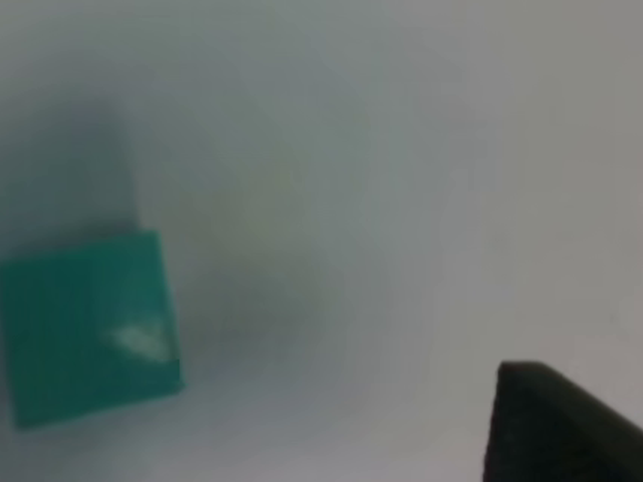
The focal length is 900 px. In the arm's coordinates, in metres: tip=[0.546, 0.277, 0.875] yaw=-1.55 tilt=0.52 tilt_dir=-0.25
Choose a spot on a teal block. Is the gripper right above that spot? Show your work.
Teal block: at (84, 310)
Where the gripper would land: (143, 335)
Gap right in the picture ~ -0.014 m
Gap up in the picture ~ 0.006 m
Picture right, in the arm's axes = (cos(yaw), sin(yaw)) = (cos(-1.55), sin(-1.55)) = (0.021, -1.000)
Picture up, in the arm's axes = (-sin(yaw), cos(yaw)) = (1.000, 0.021)
Move = gap right * picture right + gap up * picture up = -0.014 * (0.021, -1.000) + 0.006 * (1.000, 0.021) = (0.006, 0.014) m
Goal = tip + move = (0.546, 0.277) + (0.006, 0.014) = (0.552, 0.291) m
Length of the move = sqrt(0.006**2 + 0.014**2) = 0.015 m
Lined up (within 0.02 m)? 0.015 < 0.02, so yes
